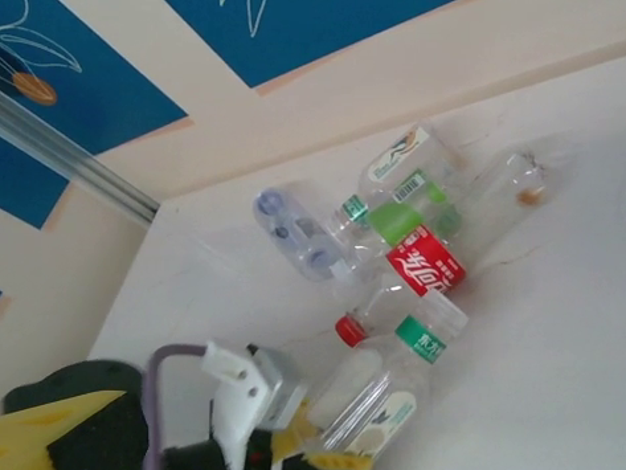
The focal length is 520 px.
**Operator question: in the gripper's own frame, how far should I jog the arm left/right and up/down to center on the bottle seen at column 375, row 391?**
Left 1.6 cm / down 21.7 cm.

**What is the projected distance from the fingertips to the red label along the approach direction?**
About 32.7 cm.

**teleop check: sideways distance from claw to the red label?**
Right 2.2 cm.

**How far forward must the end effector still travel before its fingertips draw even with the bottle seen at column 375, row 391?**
About 23.5 cm.

